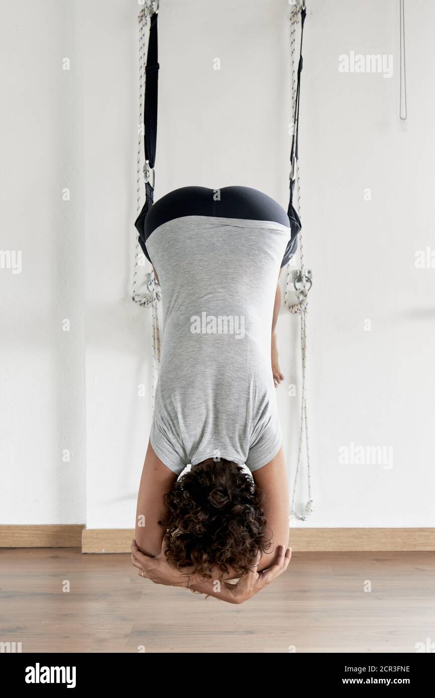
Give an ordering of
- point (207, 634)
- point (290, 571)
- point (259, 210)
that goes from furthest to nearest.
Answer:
point (290, 571)
point (207, 634)
point (259, 210)

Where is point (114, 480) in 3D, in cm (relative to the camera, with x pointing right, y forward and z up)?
(-42, 232, -54)

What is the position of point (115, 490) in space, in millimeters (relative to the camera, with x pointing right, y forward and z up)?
(-417, 2320, -577)

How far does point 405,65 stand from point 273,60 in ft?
1.75

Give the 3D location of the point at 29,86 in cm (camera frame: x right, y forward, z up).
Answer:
(-78, 234, 108)

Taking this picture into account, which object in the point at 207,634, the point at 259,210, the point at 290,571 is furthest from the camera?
the point at 290,571

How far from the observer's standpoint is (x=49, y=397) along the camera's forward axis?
2.40m

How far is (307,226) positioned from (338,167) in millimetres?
267

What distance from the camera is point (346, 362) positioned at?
2.33m

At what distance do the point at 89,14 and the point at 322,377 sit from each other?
1.71 meters

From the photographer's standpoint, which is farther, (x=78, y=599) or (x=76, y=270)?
(x=76, y=270)

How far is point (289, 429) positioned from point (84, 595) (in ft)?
3.25

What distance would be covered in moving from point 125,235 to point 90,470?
0.97 meters

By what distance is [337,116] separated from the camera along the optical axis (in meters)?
2.29

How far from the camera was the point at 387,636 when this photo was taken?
166cm

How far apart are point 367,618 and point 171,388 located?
1.04m

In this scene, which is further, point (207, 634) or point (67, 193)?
point (67, 193)

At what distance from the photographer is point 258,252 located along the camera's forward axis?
1.38 m

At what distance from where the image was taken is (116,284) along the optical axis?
7.59 feet

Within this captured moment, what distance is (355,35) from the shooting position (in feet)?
7.45

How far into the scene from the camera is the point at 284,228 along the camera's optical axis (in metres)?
1.44

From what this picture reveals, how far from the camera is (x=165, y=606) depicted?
1.83 meters

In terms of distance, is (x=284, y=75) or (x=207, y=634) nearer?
(x=207, y=634)
